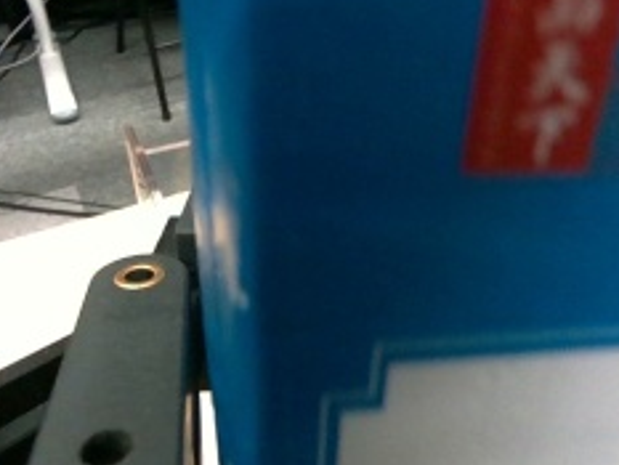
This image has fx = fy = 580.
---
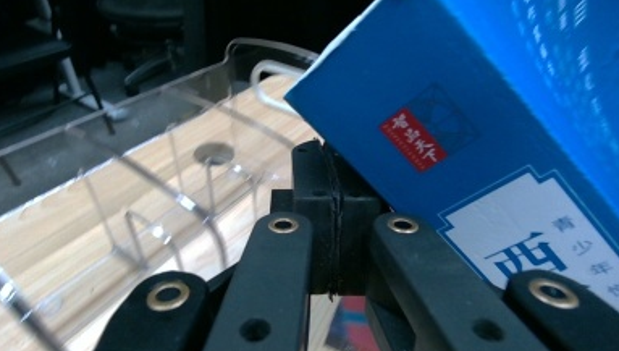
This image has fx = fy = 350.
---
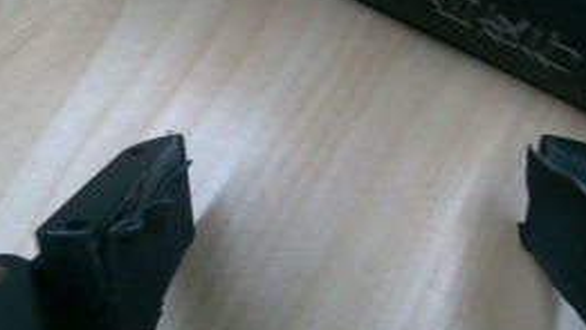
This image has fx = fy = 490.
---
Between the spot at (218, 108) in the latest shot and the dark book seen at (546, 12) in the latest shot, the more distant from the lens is the spot at (218, 108) in the latest shot.
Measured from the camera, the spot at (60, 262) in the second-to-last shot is 284 mm away.
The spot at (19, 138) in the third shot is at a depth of 117 mm.
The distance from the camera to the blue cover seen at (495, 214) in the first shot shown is 44 mm.
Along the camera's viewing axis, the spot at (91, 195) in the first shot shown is 1333 mm out.
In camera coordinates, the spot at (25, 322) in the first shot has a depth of 324 mm.
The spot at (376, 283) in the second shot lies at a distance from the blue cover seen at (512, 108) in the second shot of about 48 mm.
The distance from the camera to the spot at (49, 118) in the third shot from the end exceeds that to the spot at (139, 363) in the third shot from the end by 1472 mm.
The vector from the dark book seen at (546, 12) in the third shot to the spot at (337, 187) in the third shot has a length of 55 mm.
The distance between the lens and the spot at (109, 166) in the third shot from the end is 1407 mm.
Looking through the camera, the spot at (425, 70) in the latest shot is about 120 mm away.
